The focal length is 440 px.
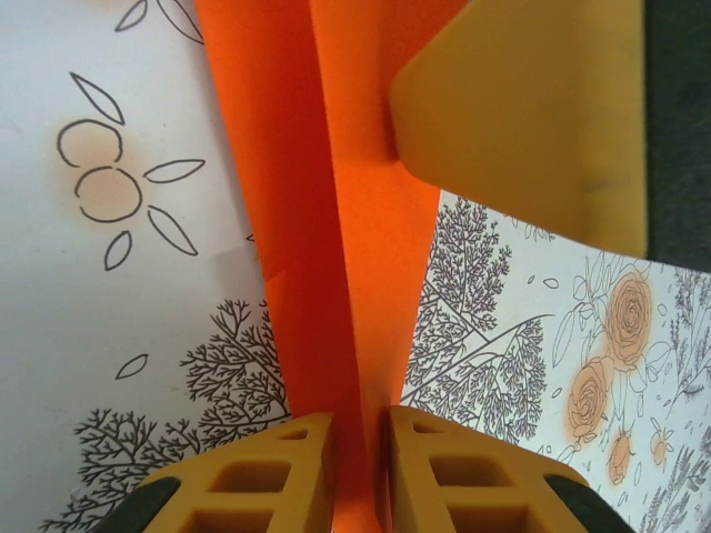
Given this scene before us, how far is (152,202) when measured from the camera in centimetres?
7.4

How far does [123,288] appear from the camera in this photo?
0.072m

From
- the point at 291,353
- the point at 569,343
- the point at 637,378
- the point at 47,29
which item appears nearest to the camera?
the point at 47,29

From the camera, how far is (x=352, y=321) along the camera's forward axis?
0.086 metres

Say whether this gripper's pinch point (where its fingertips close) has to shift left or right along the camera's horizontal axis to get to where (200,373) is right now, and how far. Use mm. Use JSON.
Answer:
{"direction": "left", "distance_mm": 29}

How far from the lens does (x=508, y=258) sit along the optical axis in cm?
12.9

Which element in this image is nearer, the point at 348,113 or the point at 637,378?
the point at 348,113

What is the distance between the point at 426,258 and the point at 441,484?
0.048m

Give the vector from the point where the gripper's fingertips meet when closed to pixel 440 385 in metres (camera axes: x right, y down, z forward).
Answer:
(0.022, -0.004, 0.021)

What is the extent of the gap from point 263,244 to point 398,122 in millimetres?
33

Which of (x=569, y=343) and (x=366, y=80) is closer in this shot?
(x=366, y=80)

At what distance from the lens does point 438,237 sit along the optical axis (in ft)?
0.369

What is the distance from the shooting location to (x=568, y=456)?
0.500 feet

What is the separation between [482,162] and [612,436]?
164 mm

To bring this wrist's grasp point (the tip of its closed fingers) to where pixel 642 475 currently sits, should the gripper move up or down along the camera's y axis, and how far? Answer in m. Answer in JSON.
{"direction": "down", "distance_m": 0.056}

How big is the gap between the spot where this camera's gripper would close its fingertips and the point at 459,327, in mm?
41

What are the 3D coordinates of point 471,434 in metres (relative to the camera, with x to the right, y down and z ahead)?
(0.021, 0.029, 0.076)

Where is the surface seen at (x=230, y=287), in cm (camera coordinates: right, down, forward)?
(-2.3, 0.4, 8.2)

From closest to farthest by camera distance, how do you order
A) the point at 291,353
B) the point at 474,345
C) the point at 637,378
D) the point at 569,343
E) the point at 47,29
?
the point at 47,29
the point at 291,353
the point at 474,345
the point at 569,343
the point at 637,378

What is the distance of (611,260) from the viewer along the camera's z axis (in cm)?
16.5

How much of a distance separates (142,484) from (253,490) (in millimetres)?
18

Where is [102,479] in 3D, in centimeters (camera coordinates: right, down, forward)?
(-4.1, 3.5, 7.1)

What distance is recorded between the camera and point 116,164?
7.1 cm

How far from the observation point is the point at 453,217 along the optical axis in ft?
0.379

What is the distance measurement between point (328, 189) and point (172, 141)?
1.12 inches

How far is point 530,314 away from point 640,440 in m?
0.102
